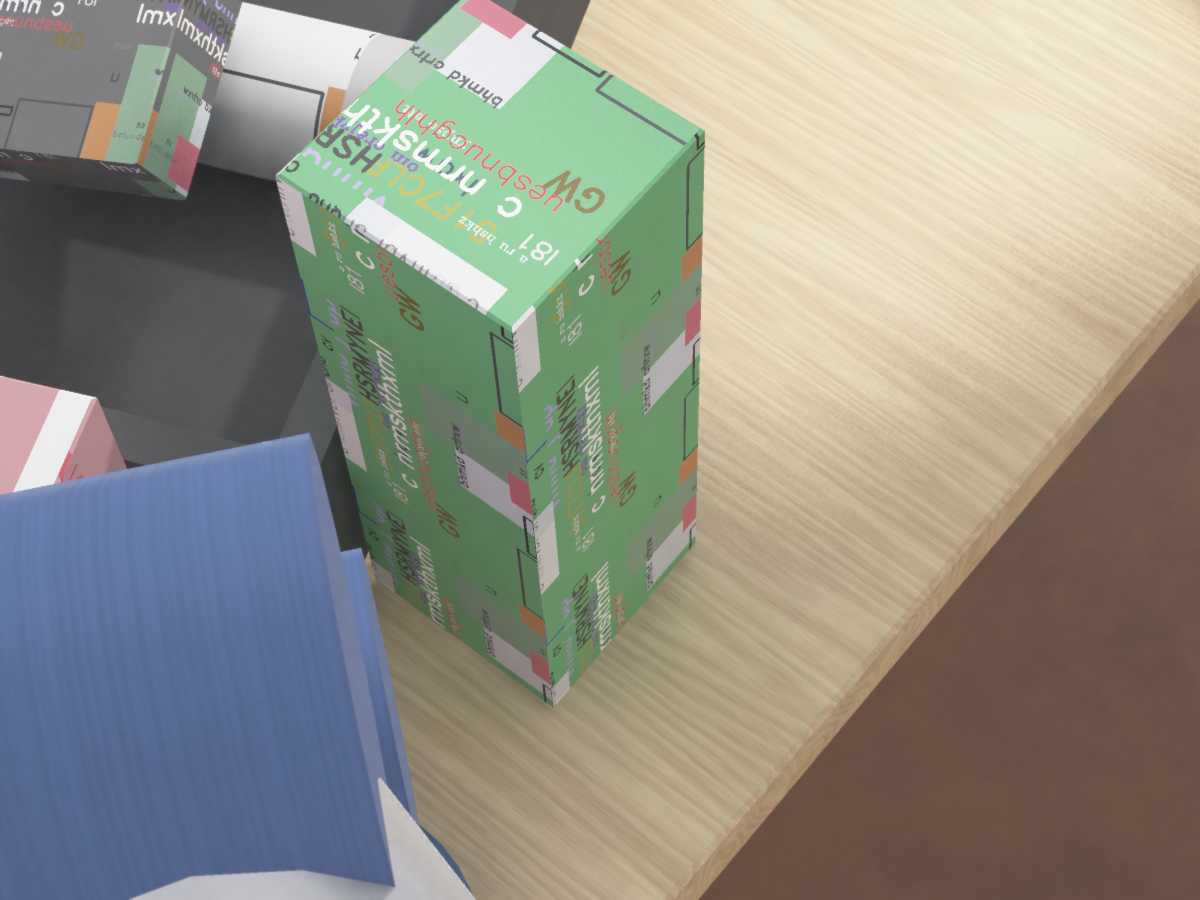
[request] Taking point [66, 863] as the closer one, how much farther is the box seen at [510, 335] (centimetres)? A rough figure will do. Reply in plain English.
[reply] Looks like 19 centimetres.
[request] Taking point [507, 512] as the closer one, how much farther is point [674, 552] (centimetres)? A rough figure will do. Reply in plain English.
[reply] Looks like 11 centimetres.
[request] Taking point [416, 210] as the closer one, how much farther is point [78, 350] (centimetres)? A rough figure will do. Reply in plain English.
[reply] Looks like 22 centimetres.
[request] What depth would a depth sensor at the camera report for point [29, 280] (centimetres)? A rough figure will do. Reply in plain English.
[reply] 73 centimetres or so.
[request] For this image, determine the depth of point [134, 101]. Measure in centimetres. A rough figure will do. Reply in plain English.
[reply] 67 centimetres or so.
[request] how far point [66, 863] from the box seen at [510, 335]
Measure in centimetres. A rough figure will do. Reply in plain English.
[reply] 22 centimetres
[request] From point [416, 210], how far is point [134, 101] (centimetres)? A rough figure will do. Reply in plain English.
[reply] Roughly 20 centimetres.
